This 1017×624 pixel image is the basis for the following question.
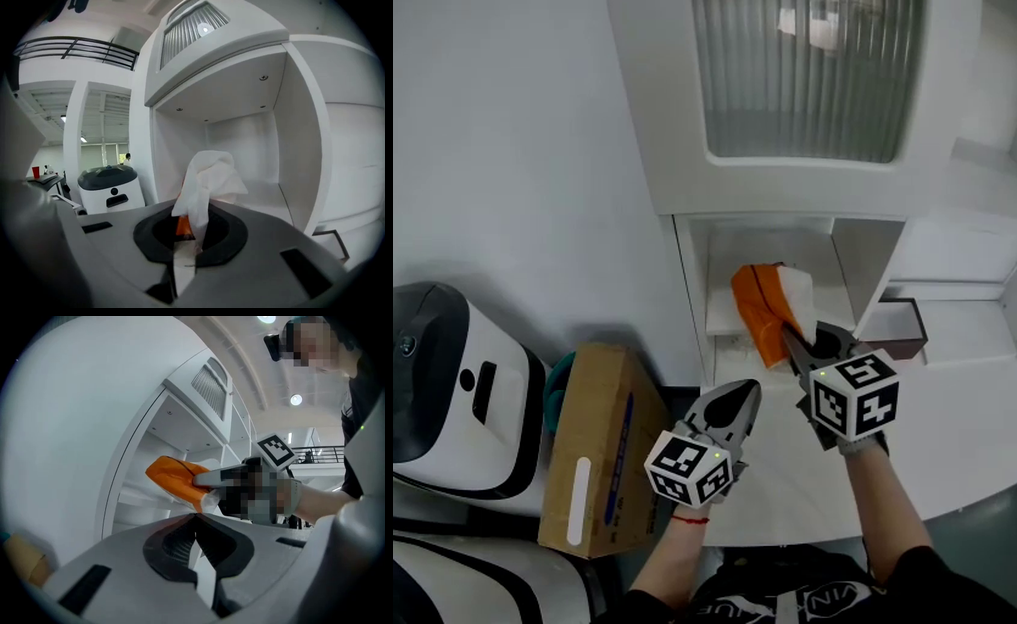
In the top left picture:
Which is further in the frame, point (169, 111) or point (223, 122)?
point (223, 122)

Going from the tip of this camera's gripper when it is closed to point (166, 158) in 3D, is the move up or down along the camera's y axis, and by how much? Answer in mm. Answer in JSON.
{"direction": "up", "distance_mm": 41}

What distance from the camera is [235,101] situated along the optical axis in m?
0.186

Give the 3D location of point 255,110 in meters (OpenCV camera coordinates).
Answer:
(0.185, -0.129, 0.226)

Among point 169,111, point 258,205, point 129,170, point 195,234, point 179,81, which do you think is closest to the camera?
point 195,234

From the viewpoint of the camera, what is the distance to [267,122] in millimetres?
238

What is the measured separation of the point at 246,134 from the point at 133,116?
1.397 meters

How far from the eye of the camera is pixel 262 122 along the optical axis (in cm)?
24.6

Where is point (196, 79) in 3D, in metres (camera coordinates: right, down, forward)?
(0.006, -0.116, 0.120)

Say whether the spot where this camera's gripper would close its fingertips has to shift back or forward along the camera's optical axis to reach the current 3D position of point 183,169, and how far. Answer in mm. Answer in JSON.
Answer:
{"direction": "forward", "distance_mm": 150}

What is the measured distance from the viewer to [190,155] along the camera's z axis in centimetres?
28.4

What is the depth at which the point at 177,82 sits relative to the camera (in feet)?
0.456

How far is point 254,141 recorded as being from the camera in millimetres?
273

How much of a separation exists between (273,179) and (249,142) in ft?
0.491

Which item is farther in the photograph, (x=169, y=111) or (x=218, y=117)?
(x=218, y=117)

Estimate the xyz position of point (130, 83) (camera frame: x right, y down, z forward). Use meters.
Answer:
(-1.150, -1.273, 1.218)

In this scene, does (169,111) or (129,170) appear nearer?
(169,111)

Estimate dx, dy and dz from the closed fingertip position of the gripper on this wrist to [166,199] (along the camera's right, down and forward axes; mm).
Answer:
(-59, 60, 98)

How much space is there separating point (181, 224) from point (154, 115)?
0.215 metres

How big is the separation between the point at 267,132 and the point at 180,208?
32.2cm

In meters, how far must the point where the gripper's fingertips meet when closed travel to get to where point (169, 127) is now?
0.177

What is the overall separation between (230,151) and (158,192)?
0.909 ft

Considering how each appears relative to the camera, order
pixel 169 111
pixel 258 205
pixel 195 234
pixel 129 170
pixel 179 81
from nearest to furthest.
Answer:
pixel 195 234
pixel 179 81
pixel 169 111
pixel 258 205
pixel 129 170

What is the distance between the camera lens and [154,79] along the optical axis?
0.167 m

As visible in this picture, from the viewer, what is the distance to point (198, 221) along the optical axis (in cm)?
7.7

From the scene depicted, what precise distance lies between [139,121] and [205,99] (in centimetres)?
103.9

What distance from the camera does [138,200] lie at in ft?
2.192
